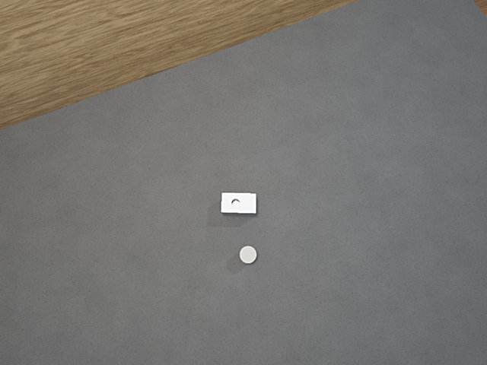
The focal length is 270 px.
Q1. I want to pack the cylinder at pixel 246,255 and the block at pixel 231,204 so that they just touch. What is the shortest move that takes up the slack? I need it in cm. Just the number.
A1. 6

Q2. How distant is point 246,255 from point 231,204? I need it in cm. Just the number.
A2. 10

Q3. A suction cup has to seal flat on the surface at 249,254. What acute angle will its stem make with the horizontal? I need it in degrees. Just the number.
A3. 90

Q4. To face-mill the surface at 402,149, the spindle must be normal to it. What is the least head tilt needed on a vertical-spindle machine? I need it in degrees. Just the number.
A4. 0

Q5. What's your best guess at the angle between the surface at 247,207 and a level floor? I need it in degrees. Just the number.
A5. 0

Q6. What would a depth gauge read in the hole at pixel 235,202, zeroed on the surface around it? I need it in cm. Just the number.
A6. 3

